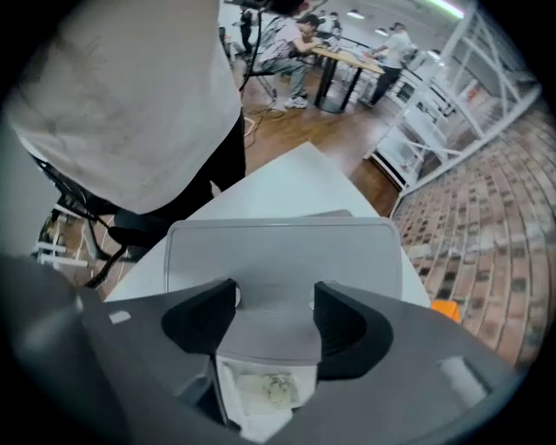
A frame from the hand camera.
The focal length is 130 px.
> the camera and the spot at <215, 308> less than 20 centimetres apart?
Yep
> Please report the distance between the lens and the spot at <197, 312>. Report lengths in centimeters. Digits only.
4.8
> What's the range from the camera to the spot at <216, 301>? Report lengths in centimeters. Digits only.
6.8
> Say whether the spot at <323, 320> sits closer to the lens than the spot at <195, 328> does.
Nope
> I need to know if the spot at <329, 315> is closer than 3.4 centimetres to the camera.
Nope
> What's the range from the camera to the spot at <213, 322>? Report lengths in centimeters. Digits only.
6.1
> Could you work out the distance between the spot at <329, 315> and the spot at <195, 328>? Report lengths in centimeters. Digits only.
7.1
